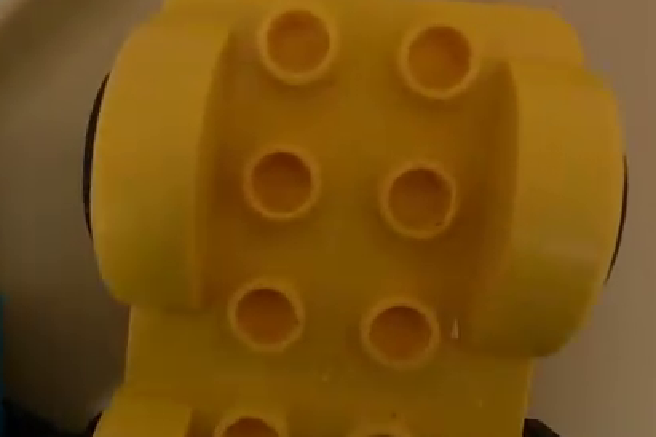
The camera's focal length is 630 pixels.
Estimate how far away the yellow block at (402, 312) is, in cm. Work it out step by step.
True size: about 5.2 cm
Opposite edges: (109, 290), (581, 326)
Apparent size = sqrt((581 - 109)^2 + (326 - 290)^2) = 473 px
Depth = focal length * true size / apparent size = 630 * 5.2 / 473 = 6.9 cm
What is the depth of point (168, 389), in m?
0.074
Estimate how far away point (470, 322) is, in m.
0.070
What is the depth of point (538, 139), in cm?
6.3
